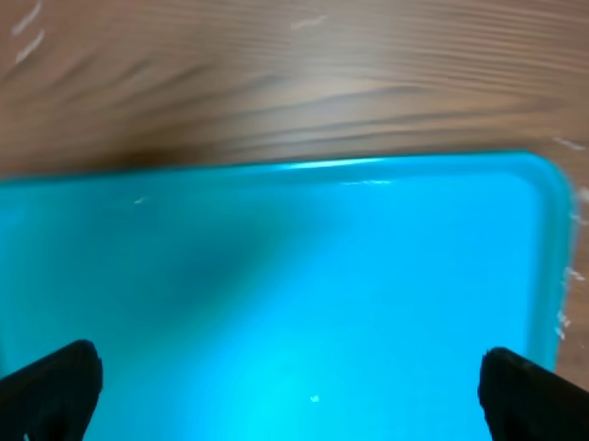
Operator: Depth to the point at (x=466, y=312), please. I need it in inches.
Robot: 11.8 inches
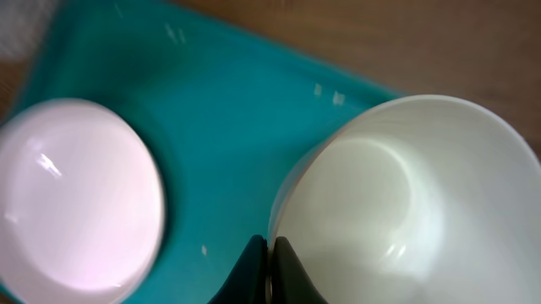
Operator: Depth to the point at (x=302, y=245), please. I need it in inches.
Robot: 5.0 inches
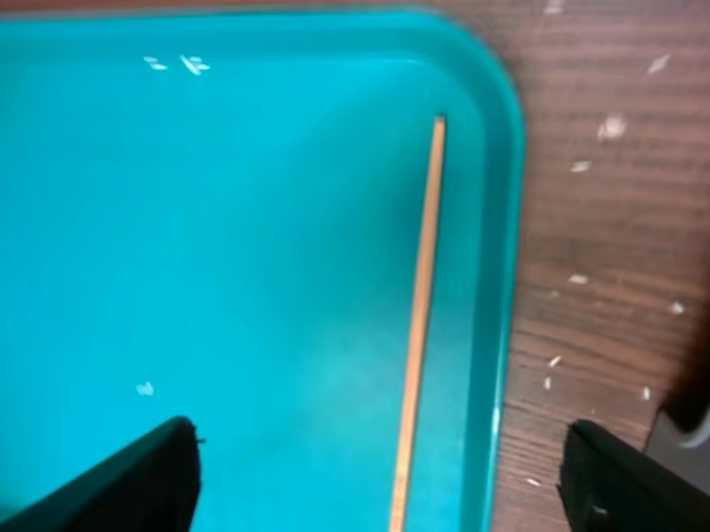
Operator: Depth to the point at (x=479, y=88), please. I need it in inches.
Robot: 7.1 inches
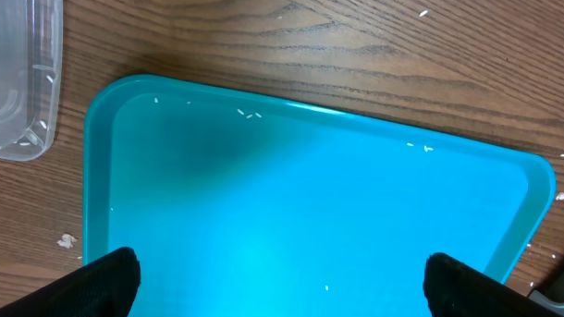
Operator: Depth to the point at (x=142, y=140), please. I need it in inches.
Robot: 9.4 inches
